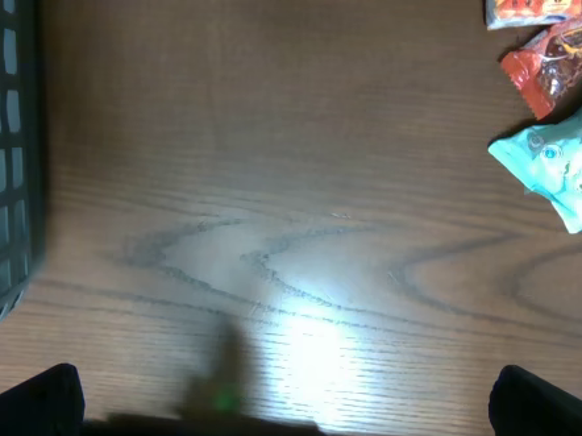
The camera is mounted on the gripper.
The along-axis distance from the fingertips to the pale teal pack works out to 21.3 cm.
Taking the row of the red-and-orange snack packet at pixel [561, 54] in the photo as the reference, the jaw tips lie below it.
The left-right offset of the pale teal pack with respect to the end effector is 19.2 cm to the right.
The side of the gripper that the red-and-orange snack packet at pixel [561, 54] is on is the right.
